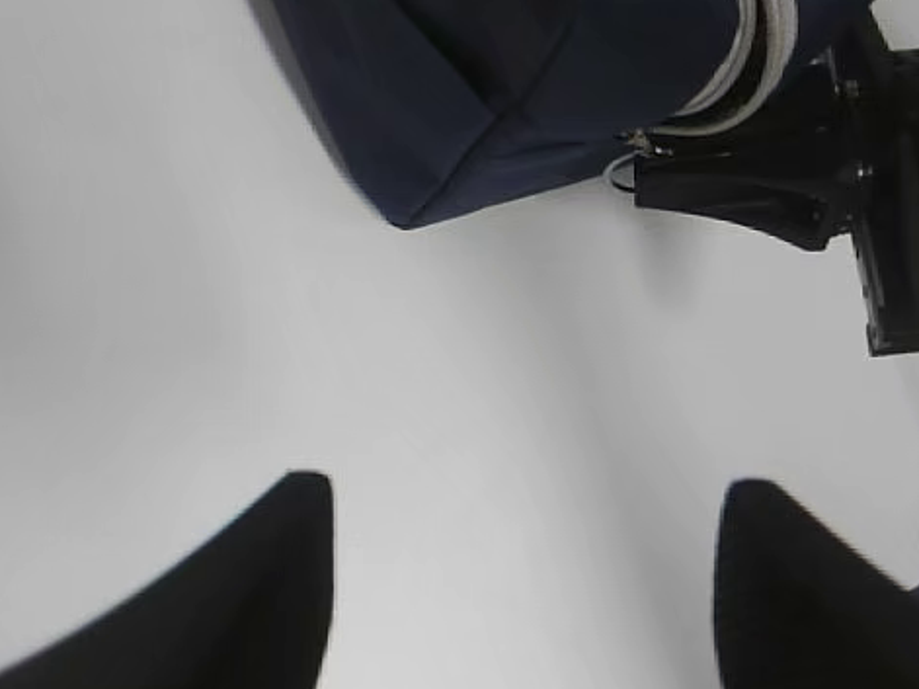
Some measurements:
Find the gripper-frame vertical offset from the pointing axis to the navy fabric at (482, 40).
A. down 5 cm B. up 5 cm
B
In this wrist-cam shot, is the navy fabric at (482, 40) on the left or the right side of the fingers?
A. right B. left
B
Along the gripper's pointing direction, would the navy fabric at (482, 40) lie beyond a 9.9 cm advance?
A. No B. Yes
B
